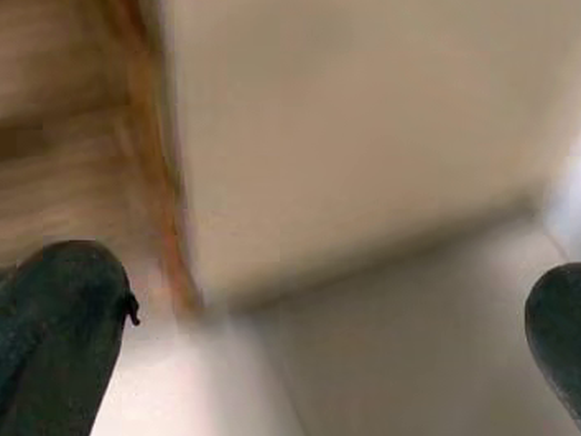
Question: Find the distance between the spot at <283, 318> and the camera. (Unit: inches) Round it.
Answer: 34 inches

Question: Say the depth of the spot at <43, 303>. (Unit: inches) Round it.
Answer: 3 inches

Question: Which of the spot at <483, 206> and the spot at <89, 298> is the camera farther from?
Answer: the spot at <483, 206>

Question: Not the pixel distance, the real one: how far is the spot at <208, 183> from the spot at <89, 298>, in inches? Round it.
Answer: 25 inches

